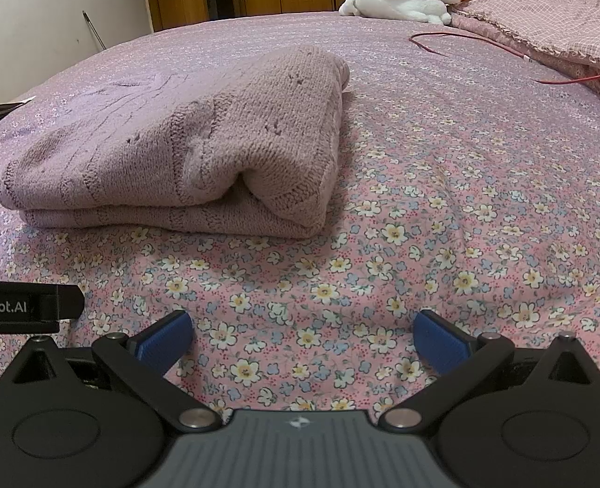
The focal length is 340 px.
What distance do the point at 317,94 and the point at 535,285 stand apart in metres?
0.141

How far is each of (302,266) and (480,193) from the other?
116mm

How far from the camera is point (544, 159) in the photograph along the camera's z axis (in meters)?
0.217

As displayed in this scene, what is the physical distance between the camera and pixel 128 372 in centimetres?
6.8

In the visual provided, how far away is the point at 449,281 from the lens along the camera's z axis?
148 mm

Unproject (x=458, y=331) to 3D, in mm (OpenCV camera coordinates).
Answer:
(50, 28, 100)

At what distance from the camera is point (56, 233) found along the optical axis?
188 millimetres

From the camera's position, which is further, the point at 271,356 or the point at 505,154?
the point at 505,154

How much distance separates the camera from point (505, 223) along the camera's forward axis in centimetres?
16.6

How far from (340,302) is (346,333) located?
0.015 meters

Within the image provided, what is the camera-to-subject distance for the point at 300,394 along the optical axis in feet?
0.400

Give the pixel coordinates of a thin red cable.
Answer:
(492, 42)

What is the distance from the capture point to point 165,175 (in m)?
0.139

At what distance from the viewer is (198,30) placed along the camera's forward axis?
0.980 metres

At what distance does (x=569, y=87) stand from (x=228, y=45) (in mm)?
654

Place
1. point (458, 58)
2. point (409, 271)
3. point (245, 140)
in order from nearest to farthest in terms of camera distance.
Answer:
1. point (245, 140)
2. point (409, 271)
3. point (458, 58)

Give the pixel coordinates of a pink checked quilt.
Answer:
(582, 38)

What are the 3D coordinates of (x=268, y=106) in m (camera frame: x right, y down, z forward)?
(-0.014, -0.059, 0.142)

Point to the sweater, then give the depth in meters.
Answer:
(191, 150), 0.133 meters

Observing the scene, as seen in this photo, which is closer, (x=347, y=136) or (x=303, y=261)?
(x=303, y=261)
